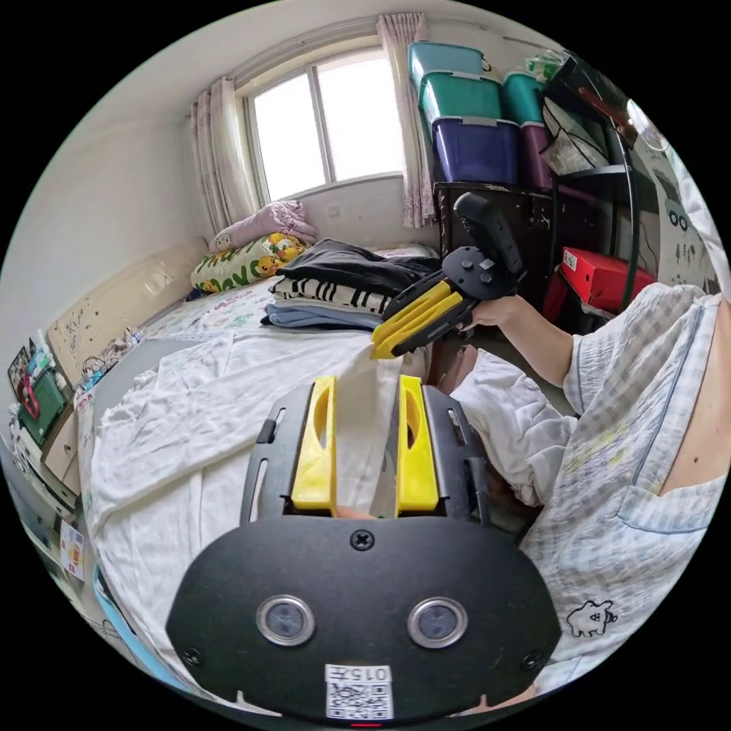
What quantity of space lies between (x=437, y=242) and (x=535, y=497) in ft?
8.102

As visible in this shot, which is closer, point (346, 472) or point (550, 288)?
point (346, 472)

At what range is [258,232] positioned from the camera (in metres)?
1.859

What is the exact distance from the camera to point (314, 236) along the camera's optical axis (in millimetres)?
2400

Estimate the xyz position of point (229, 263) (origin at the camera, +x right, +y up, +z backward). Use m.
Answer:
(-1.535, 1.205, -1.910)

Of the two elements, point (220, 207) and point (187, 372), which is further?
point (220, 207)

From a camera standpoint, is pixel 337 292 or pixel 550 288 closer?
pixel 337 292

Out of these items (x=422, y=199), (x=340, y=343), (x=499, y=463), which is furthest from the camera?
(x=422, y=199)

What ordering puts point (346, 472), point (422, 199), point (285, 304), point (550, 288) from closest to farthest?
point (346, 472) → point (285, 304) → point (550, 288) → point (422, 199)

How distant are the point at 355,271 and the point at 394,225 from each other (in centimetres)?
198.7

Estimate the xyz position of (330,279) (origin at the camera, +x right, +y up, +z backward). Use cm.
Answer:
(-12.8, 32.6, -70.3)

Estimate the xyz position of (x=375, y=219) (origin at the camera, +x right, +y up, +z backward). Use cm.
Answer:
(9.1, 181.0, -216.7)

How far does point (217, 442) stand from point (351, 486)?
0.934 ft

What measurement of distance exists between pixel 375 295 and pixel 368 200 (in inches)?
87.38

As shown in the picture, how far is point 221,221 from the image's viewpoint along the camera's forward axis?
231.3cm

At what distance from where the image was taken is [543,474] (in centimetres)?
36.5

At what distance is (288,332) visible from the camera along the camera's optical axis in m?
0.737

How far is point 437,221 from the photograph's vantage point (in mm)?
1860

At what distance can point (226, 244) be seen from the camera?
2024 millimetres

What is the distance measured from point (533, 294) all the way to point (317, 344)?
68.10 inches

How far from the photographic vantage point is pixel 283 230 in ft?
6.286

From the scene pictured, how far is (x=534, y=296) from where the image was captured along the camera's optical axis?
1341 mm

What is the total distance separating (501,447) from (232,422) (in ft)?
1.980
